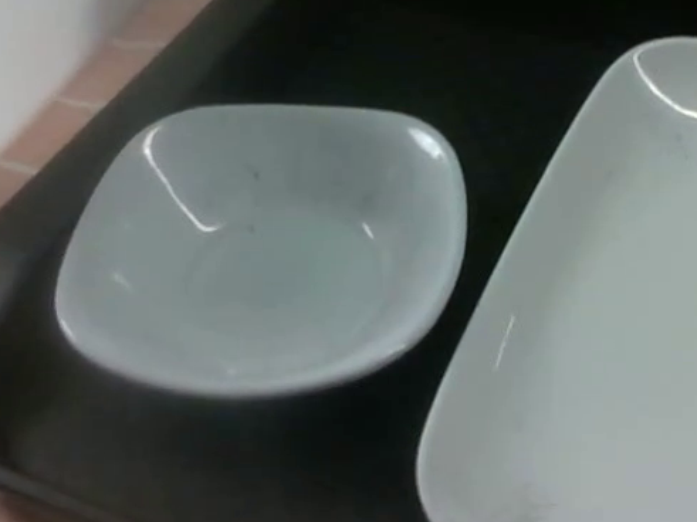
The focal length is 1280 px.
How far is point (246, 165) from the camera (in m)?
0.455
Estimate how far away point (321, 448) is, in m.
0.387
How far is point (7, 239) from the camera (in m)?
0.417
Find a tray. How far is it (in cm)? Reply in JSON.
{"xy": [463, 33], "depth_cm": 52.3}
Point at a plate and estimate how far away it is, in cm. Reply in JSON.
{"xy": [261, 256], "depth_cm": 44.4}
